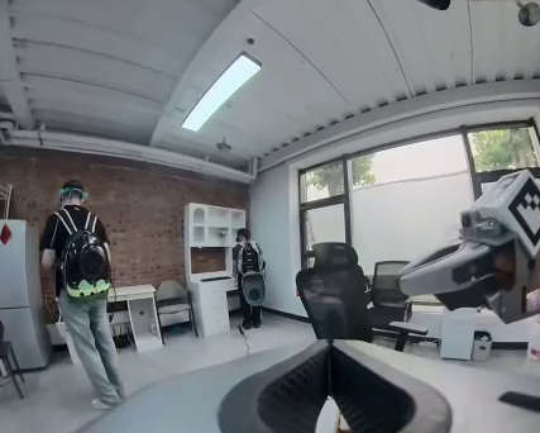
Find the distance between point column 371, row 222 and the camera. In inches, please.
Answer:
~94.8 in.
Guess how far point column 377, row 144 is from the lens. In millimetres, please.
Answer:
~2360 mm.
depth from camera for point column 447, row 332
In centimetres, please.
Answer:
~103.6 cm.
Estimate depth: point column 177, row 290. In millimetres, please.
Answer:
~2761 mm.
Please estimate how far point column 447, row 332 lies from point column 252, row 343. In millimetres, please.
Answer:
~2183 mm.
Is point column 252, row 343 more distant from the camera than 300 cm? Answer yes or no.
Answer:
No.
